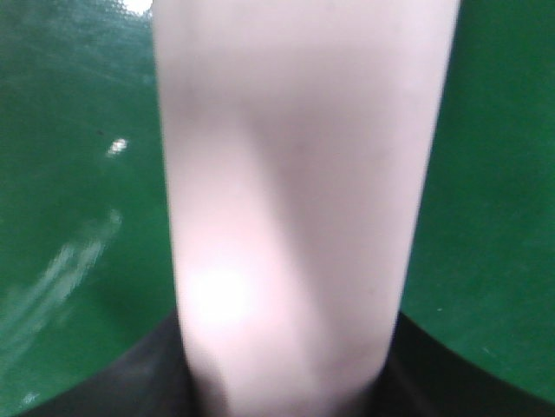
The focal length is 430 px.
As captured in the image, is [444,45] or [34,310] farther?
[34,310]

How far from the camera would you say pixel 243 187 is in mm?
73

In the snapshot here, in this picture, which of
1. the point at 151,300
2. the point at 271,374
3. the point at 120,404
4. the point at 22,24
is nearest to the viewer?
the point at 120,404

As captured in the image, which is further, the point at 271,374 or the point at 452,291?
the point at 452,291

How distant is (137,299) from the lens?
0.148 metres

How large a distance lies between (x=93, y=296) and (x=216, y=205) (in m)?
0.095

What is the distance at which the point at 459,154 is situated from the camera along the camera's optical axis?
128 mm

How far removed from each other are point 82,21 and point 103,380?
3.45 inches

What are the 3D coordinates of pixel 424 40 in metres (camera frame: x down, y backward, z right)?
(-0.024, -0.067, 0.023)

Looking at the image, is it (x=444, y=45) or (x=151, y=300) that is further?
(x=151, y=300)

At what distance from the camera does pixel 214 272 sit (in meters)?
0.079

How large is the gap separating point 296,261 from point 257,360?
0.070 ft

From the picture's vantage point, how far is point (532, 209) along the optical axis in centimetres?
13.7

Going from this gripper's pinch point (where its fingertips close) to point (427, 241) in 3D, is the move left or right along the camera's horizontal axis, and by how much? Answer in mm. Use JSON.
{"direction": "right", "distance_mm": 49}

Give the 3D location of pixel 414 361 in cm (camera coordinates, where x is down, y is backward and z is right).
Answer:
(2.8, -7.3, 2.3)

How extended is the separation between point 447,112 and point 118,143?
95mm

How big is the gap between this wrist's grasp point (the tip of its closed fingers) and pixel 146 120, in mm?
63

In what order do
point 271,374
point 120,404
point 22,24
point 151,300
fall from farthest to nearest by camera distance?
point 151,300 → point 22,24 → point 271,374 → point 120,404

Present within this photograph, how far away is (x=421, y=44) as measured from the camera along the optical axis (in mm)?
67

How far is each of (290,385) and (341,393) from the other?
0.010m

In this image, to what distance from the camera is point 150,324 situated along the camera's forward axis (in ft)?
0.496

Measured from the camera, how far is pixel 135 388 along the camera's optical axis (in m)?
0.065

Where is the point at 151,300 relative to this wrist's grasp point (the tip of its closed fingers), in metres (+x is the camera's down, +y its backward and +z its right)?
(0.006, -0.027, -0.044)

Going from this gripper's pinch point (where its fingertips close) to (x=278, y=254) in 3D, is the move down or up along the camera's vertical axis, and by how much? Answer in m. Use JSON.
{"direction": "up", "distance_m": 0.019}

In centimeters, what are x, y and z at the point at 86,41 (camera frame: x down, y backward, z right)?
(-4.0, -11.3, -5.0)

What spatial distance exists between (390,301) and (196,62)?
56 millimetres

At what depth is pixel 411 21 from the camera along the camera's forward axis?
0.213ft
